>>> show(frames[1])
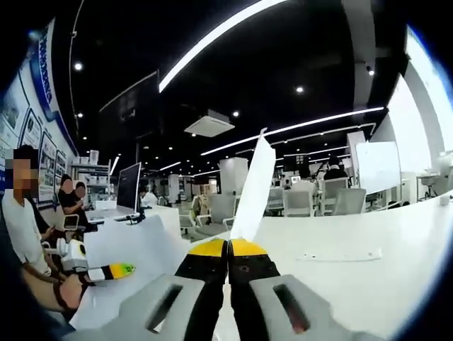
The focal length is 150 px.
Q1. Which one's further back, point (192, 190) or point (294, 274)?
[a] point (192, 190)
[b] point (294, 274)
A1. a

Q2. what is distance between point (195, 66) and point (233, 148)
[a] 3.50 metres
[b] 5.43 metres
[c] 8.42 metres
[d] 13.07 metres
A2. a

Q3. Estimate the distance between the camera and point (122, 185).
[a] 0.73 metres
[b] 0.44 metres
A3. a

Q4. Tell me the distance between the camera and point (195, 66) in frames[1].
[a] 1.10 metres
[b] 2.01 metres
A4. b

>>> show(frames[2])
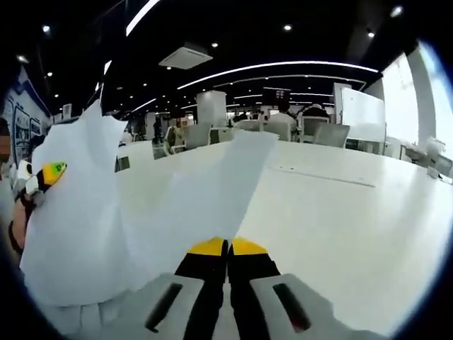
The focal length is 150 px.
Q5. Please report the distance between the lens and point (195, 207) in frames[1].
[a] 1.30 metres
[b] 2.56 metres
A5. b

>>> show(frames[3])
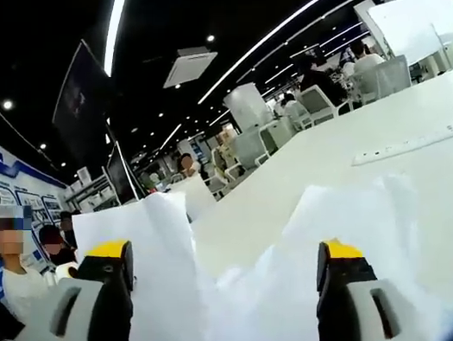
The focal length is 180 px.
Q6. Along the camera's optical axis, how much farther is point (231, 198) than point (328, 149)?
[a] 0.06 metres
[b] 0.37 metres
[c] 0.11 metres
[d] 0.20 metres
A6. c

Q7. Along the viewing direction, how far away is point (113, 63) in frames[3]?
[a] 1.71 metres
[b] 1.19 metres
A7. a

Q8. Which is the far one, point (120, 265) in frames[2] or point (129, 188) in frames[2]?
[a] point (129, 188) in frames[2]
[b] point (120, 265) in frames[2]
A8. a

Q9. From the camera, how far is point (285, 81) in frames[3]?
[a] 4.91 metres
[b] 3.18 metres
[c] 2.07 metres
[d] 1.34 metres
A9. a

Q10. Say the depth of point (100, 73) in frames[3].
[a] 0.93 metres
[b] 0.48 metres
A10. b

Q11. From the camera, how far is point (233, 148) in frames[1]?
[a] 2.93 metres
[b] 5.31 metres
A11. b

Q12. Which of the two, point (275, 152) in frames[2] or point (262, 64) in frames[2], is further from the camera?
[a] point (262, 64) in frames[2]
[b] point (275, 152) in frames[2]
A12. a

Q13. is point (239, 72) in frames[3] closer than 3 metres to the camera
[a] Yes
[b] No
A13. b

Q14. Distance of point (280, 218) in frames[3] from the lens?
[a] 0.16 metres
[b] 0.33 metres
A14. b

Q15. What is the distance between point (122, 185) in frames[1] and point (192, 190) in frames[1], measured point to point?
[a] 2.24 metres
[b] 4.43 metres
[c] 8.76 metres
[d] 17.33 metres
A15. b

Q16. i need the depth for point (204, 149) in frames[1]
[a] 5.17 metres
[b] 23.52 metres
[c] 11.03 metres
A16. a

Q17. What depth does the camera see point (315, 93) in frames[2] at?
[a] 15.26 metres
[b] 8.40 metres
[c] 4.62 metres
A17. c

